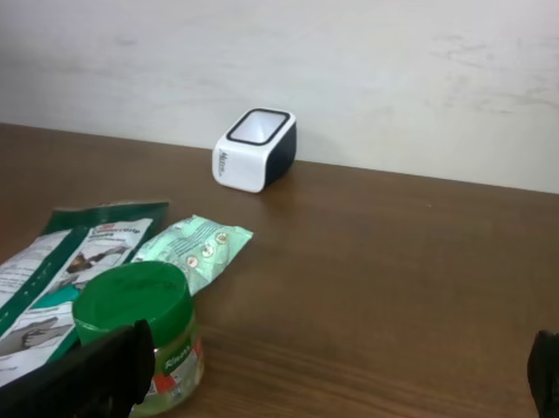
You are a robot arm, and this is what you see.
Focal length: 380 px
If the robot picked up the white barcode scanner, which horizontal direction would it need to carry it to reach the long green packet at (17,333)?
Left
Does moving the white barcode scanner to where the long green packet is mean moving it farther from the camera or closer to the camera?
Closer
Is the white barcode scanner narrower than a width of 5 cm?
No
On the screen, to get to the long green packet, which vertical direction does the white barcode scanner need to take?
Down
